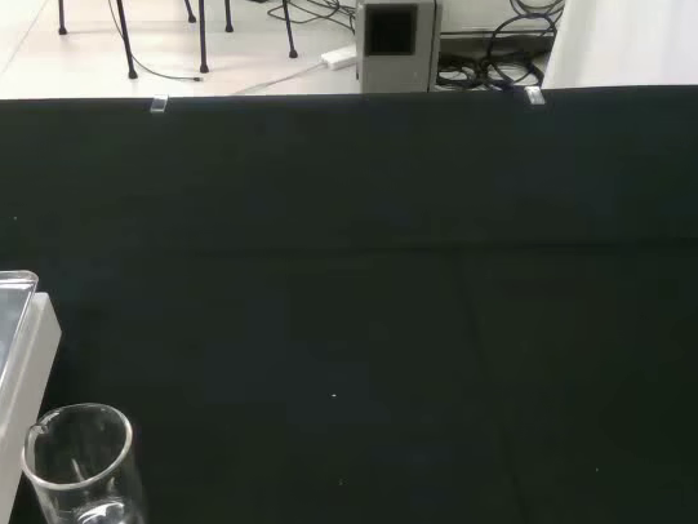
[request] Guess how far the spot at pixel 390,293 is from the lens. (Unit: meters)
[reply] 0.754 m
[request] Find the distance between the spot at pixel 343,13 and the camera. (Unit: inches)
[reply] 120.2 in
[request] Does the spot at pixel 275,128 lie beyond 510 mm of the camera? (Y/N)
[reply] Y
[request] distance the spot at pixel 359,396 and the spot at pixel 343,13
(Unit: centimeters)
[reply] 262.5 cm
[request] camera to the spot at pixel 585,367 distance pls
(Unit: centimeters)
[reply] 68.4 cm
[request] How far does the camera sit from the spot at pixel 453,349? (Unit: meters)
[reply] 0.698 m
